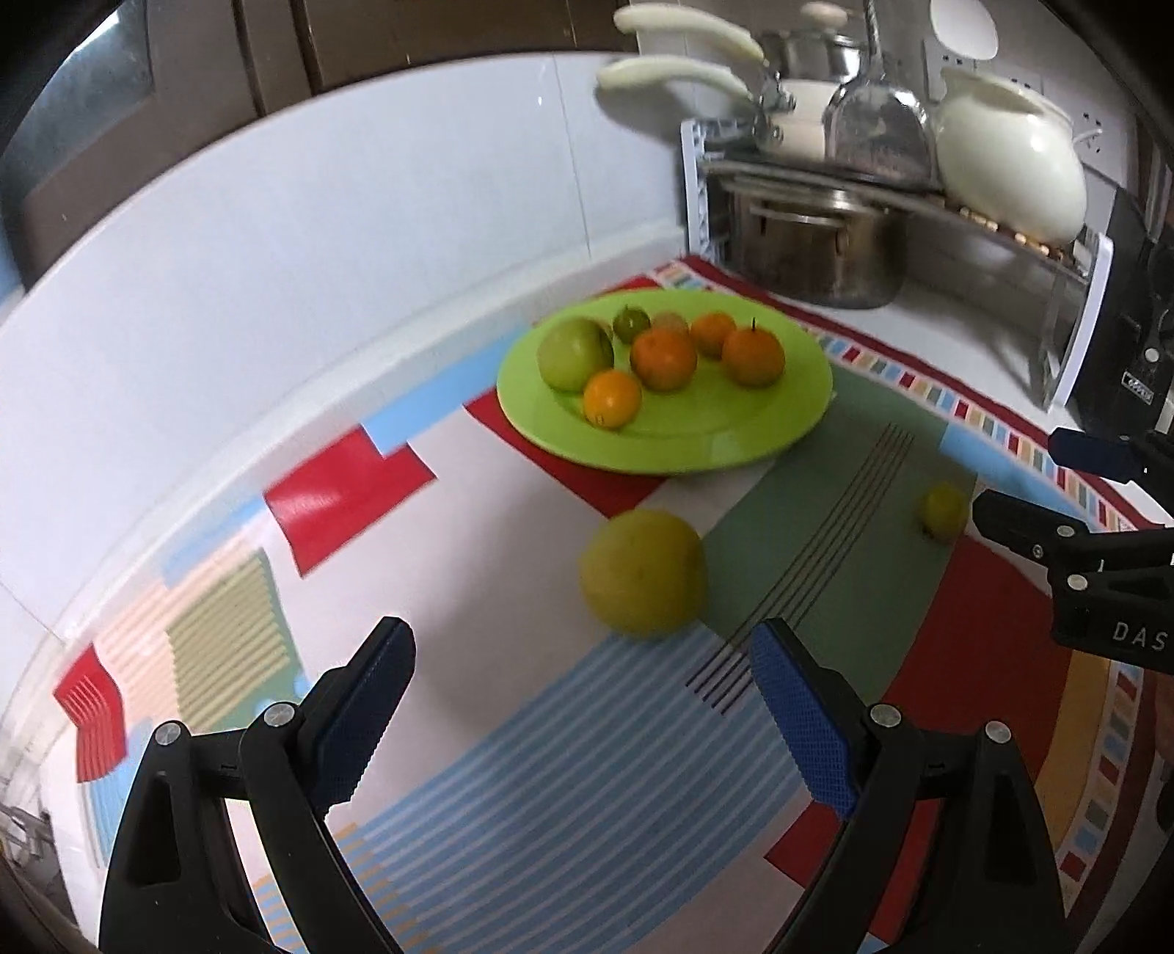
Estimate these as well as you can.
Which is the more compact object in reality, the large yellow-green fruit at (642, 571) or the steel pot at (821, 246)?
large yellow-green fruit
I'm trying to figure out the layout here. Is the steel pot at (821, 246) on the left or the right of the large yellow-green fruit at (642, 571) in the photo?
right
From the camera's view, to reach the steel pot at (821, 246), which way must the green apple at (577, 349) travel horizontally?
right
